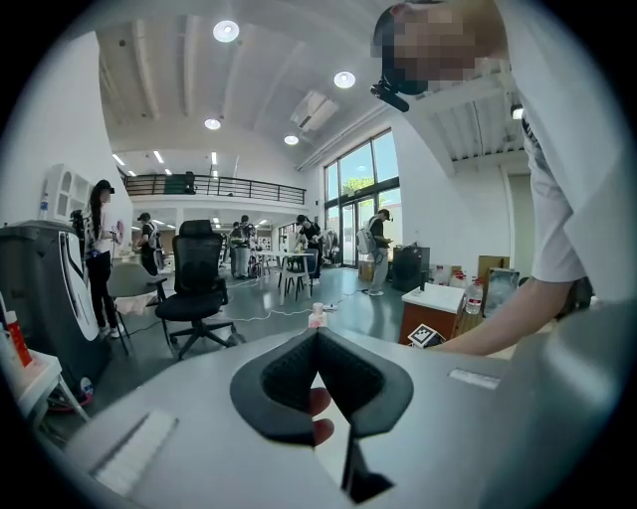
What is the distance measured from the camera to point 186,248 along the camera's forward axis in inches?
46.31

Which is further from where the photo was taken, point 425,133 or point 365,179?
point 365,179

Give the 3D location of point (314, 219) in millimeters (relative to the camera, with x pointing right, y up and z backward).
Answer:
(-144, 1518, -6661)

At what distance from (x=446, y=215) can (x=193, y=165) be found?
324.94 inches

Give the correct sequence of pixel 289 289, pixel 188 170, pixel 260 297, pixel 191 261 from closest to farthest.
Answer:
pixel 191 261 → pixel 260 297 → pixel 289 289 → pixel 188 170

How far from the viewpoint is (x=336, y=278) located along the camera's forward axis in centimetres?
389.3

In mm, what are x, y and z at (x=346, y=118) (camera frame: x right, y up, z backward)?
(999, 4529, -4018)

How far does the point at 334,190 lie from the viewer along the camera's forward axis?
231.10 inches

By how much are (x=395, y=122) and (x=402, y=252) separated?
11.821ft

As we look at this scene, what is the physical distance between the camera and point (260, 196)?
19.543 feet

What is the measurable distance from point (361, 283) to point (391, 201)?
2.464m

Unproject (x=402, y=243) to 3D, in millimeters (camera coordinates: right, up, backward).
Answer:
(2088, 239, -3385)

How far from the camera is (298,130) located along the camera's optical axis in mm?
5103

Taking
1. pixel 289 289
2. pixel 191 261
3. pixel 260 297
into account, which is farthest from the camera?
pixel 289 289

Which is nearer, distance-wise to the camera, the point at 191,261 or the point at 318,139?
the point at 191,261

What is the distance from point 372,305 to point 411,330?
3.743 ft

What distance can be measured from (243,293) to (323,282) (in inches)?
70.47

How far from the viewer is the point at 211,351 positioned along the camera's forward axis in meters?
0.970

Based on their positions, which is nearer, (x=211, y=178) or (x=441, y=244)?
(x=441, y=244)

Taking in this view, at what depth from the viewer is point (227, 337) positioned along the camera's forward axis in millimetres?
1197

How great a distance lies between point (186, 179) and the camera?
405.1cm

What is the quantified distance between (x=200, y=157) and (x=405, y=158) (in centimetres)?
708.6

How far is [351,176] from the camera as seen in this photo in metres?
5.050
